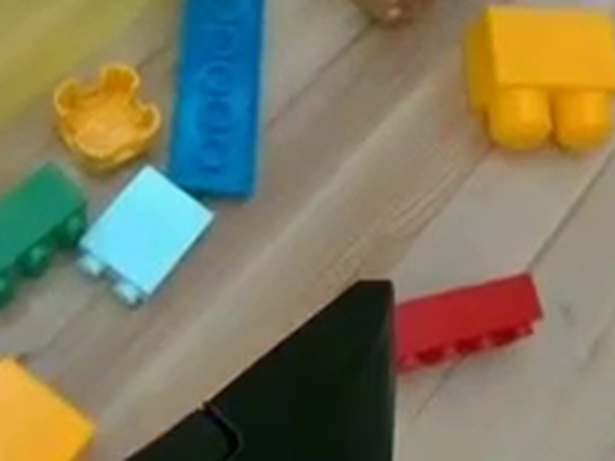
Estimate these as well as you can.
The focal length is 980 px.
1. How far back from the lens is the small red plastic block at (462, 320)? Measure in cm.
~37.2 centimetres
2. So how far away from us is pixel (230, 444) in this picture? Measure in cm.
~7.0 centimetres
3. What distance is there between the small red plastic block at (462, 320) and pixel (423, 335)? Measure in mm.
~17 millimetres
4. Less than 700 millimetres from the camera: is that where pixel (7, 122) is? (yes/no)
Yes
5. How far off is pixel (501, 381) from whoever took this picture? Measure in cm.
~40.0 centimetres
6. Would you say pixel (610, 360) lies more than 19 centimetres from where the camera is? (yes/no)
Yes
